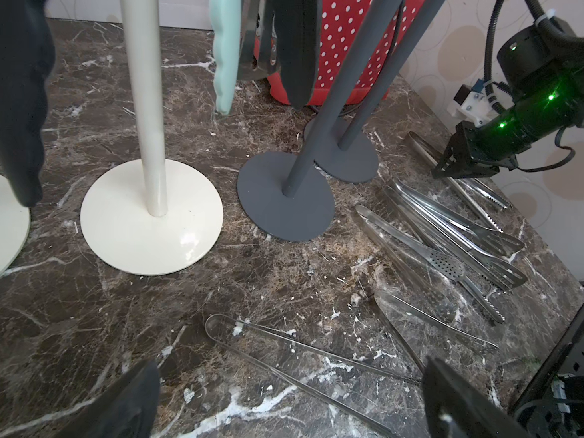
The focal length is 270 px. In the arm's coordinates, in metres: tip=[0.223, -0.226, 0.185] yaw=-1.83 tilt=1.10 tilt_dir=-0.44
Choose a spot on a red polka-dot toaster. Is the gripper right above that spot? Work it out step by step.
Red polka-dot toaster: pixel (334, 32)
Where the gripper would land: (222, 400)
Error right in the image ≈ 0.084 m
Error up in the image ≈ 0.412 m
Image right, in the arm's axes = (cos(yaw), sin(yaw)) = (cos(-1.83), sin(-1.83)) = (-0.256, -0.967)
Image up, in the arm's axes = (-sin(yaw), cos(yaw)) = (0.967, -0.256)
Move = error right × image right + error up × image up = 0.084 × (-0.256, -0.967) + 0.412 × (0.967, -0.256) = (0.377, -0.187) m
Goal = tip + move = (0.223, -0.226) + (0.377, -0.187) = (0.600, -0.413) m
Length of the move = √(0.377² + (-0.187)²) = 0.421 m
Lined up (within 0.02 m)? 0.421 ≥ 0.02, so no
